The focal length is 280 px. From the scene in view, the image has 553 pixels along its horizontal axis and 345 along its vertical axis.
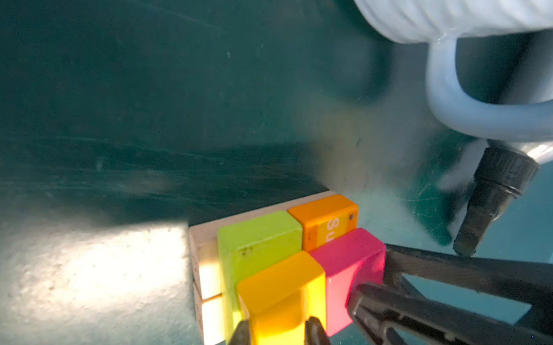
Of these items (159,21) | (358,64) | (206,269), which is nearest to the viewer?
(159,21)

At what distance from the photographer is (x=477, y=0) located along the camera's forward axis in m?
0.080

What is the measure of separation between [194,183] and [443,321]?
10.7cm

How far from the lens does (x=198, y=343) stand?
138mm

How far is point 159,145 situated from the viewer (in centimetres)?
9.9

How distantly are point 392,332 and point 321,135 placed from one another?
0.292 ft

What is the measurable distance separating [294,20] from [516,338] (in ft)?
0.435

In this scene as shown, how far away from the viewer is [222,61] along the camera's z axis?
0.329 ft

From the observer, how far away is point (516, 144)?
170 millimetres

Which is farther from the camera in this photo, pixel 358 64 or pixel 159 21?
pixel 358 64

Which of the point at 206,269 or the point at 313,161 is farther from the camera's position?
the point at 313,161

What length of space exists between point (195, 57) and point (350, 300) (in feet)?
0.359

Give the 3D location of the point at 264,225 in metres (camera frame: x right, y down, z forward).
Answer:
(-0.005, 0.019, 0.110)

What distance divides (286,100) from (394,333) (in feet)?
0.357

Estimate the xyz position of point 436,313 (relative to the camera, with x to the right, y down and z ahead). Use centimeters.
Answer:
(6.2, 5.1, 10.8)

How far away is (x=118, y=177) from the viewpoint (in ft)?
0.315

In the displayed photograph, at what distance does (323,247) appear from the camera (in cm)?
11.9

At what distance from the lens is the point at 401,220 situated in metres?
0.193

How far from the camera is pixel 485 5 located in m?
0.079

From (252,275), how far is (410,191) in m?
0.131

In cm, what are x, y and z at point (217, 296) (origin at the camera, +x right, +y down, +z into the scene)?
(-2.4, 4.7, 11.6)

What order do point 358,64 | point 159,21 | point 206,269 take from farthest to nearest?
point 358,64 > point 206,269 > point 159,21

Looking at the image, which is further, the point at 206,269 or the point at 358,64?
the point at 358,64
